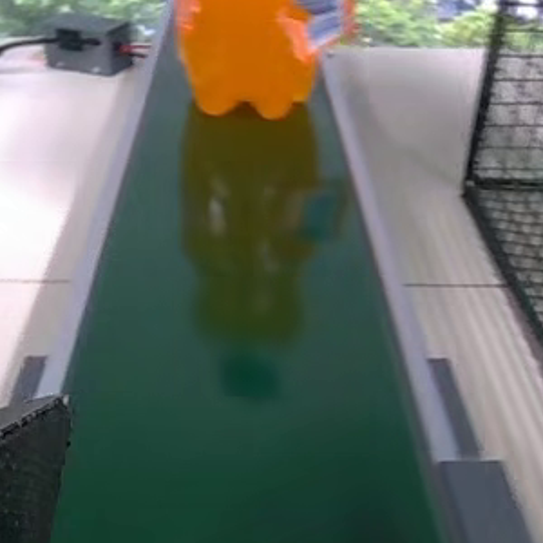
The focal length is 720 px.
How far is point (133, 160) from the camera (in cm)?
26.9
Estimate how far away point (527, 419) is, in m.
0.259
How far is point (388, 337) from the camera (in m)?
0.190
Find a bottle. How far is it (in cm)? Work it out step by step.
Position in the image: (245, 20)
Edge pixels: (178, 24), (350, 24)
Size in pixels = 350 − 178 = 172 px
Physical size ≈ 7.7 cm
Depth = focal length × physical size / size in pixels = 720 × 7.7 / 172 = 32.2 cm
